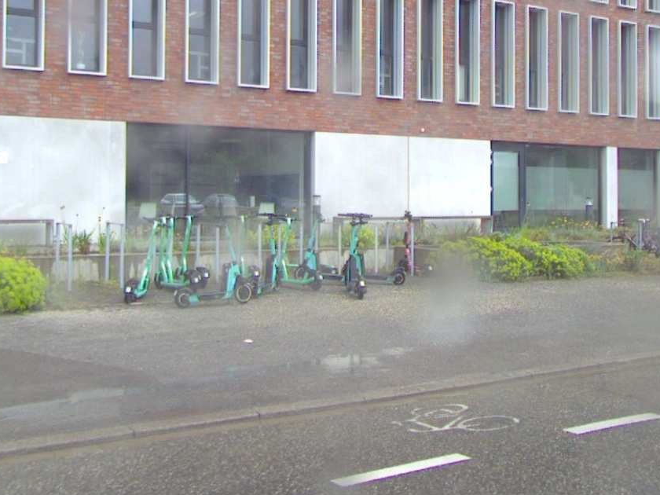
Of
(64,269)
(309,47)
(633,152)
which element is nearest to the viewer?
(64,269)

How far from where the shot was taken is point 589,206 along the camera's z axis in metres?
25.6

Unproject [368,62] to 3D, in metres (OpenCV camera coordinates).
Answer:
(1.00, -4.62, 19.97)

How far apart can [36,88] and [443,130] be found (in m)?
11.1

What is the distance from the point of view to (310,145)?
63.1 ft

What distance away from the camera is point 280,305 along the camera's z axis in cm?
1039

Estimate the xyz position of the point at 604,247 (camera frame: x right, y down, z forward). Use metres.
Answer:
(5.81, -0.04, 17.34)

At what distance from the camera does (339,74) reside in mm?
20173

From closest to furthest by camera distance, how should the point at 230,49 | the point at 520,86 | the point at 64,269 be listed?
the point at 64,269 < the point at 230,49 < the point at 520,86

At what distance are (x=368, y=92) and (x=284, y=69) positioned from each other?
2604mm

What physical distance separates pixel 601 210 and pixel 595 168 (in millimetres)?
1266

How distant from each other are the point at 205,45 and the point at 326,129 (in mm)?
3751

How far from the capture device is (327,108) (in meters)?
19.4

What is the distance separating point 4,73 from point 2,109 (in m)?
0.73

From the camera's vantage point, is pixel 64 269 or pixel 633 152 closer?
pixel 64 269

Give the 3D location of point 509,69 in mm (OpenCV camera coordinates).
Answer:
(5144, -4961, 22724)

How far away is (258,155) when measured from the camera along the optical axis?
22.1 metres

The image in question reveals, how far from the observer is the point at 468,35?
2210 cm

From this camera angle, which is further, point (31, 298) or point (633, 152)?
point (633, 152)

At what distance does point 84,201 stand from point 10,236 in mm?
3223

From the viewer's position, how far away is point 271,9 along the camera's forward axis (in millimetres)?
18376

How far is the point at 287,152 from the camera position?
2020 centimetres
